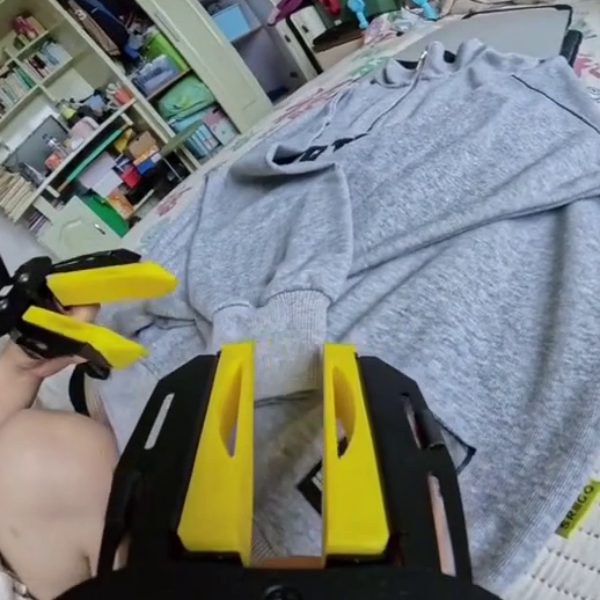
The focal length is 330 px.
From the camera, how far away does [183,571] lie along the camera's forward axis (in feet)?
0.14

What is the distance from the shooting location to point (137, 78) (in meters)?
3.09

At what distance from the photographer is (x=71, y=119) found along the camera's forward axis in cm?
301.7

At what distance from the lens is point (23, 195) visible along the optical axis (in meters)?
2.62

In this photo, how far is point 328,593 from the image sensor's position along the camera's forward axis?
0.04 meters

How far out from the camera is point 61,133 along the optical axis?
2918mm

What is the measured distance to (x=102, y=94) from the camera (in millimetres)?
3133

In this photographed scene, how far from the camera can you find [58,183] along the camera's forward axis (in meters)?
2.94

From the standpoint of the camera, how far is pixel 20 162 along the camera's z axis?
2674mm
